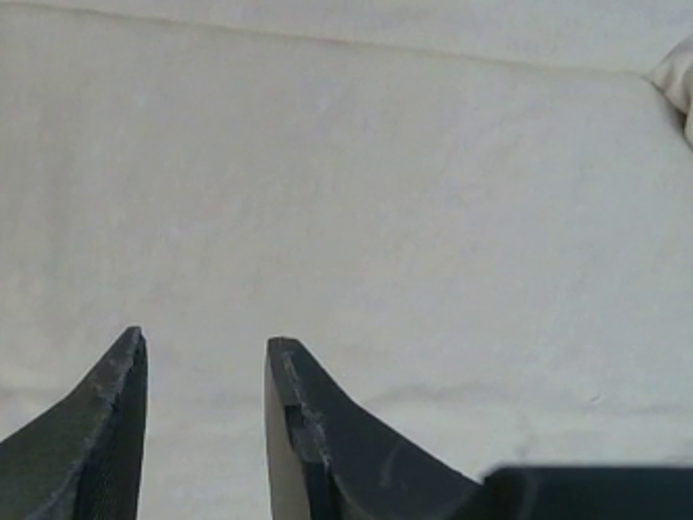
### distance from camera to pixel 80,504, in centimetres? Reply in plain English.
From the lens, pixel 80,504 is about 7.4 cm away.

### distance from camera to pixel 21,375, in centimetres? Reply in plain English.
From the lens, pixel 21,375 is about 25.2 cm away.

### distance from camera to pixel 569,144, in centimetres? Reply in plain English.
From the lens, pixel 569,144 is about 34.8 cm away.

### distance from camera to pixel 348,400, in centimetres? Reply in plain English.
From the lens, pixel 348,400 is about 11.2 cm away.

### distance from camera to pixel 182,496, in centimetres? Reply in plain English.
From the lens, pixel 182,496 is about 29.0 cm away.

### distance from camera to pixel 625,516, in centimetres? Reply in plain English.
From the lens, pixel 625,516 is about 3.6 cm away.

